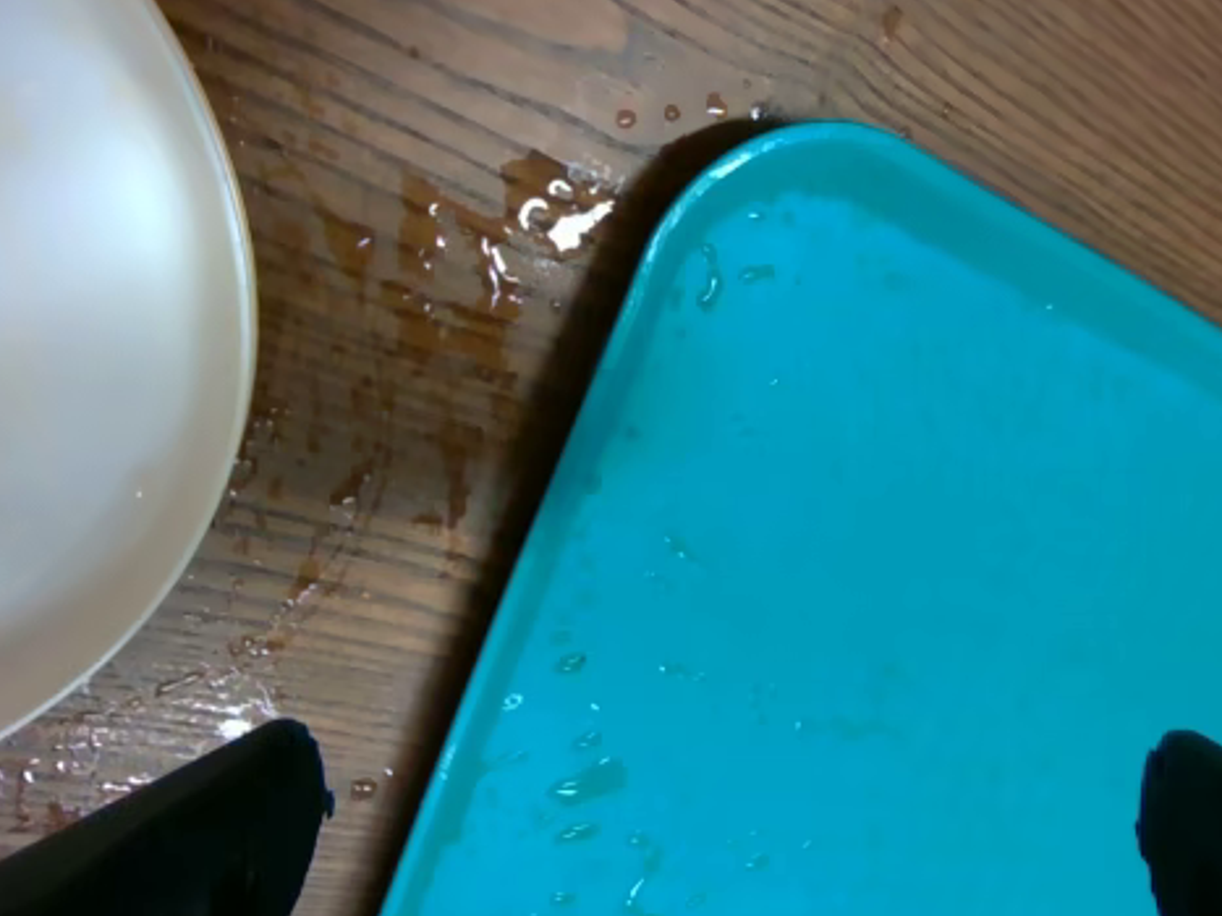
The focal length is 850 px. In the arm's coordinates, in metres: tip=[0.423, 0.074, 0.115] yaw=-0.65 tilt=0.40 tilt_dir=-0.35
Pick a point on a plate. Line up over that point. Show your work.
Plate: pixel (74, 294)
Spot straight below the gripper: (531, 440)
Gap right in the image ≈ -0.083 m
Gap up in the image ≈ 0.040 m
Image right, in the arm's axes = (cos(yaw), sin(yaw)) = (cos(-0.65), sin(-0.65)) = (0.796, -0.605)
Image up, in the arm's axes = (-sin(yaw), cos(yaw)) = (0.605, 0.796)
Move = gap right · image right + gap up · image up = -0.083 · (0.796, -0.605) + 0.040 · (0.605, 0.796) = (-0.042, 0.082) m
Goal = tip + move = (0.423, 0.074) + (-0.042, 0.082) = (0.381, 0.156) m
Distance to move = √((-0.042)² + 0.082²) = 0.092 m
Lined up already (within 0.02 m)? 0.092 ≥ 0.02, so no
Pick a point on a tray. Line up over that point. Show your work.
Tray: pixel (964, 532)
Spot straight below the gripper: (531, 440)
Gap right in the image ≈ 0.129 m
Gap up in the image ≈ -0.043 m
Image right, in the arm's axes = (cos(yaw), sin(yaw)) = (cos(-0.65), sin(-0.65)) = (0.796, -0.605)
Image up, in the arm's axes = (-sin(yaw), cos(yaw)) = (0.605, 0.796)
Move = gap right · image right + gap up · image up = 0.129 · (0.796, -0.605) + (-0.043) · (0.605, 0.796) = (0.077, -0.112) m
Goal = tip + move = (0.423, 0.074) + (0.077, -0.112) = (0.500, -0.038) m
Distance to move = √(0.077² + (-0.112)²) = 0.136 m
Lined up already (within 0.02 m)? 0.136 ≥ 0.02, so no
